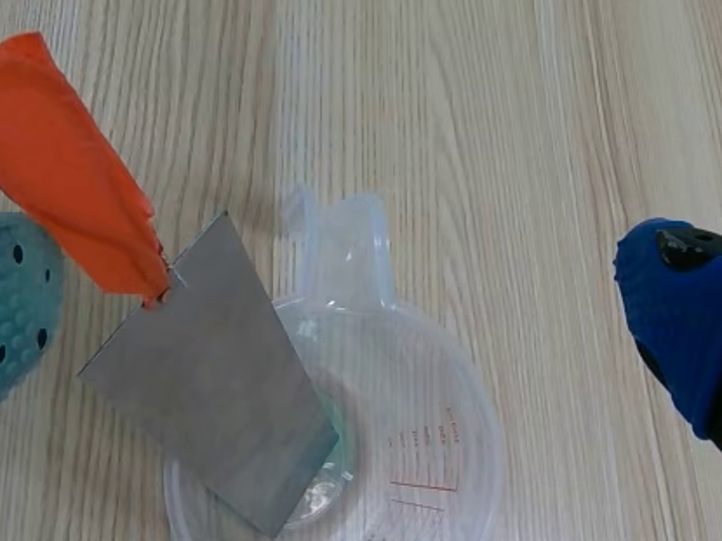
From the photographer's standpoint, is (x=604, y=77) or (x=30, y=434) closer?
(x=30, y=434)

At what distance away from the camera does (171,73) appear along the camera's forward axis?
0.952 ft

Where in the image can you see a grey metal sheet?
(213, 371)

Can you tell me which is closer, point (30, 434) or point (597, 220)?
point (30, 434)

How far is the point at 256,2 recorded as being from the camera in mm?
309

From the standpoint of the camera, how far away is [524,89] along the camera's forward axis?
340mm

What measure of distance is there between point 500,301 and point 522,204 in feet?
0.17

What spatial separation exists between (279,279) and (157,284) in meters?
0.16

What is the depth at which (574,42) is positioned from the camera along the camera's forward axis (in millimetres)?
358

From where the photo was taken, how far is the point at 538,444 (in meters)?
0.29

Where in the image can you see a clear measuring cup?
(474, 423)

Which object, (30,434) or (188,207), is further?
(188,207)

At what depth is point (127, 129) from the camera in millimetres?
279

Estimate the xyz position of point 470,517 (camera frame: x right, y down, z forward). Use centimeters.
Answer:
(3.1, 7.0, 19.6)

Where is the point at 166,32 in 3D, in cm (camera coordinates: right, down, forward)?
(-8.4, -10.3, 29.4)

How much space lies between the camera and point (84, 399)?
251mm

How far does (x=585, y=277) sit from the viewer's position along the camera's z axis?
1.058ft

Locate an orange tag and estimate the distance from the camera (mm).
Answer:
(56, 171), 97 mm

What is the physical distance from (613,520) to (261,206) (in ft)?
0.67

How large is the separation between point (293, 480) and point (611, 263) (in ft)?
0.63
